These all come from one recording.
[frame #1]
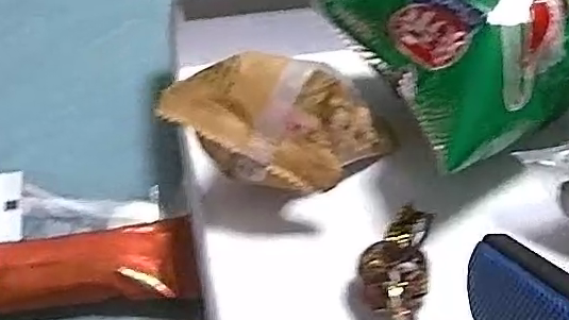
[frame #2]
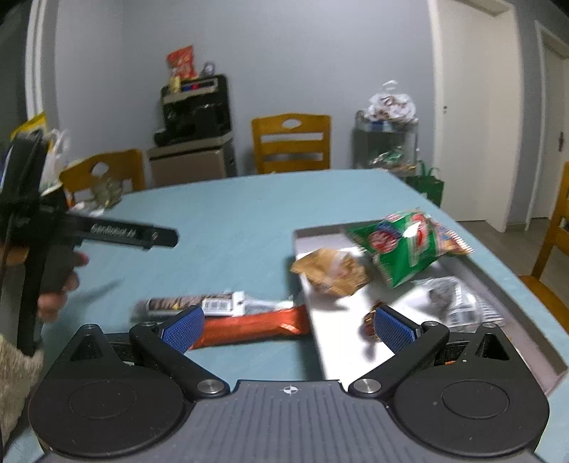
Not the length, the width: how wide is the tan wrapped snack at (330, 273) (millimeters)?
61 millimeters
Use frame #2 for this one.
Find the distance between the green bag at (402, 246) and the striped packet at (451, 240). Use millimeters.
67 millimeters
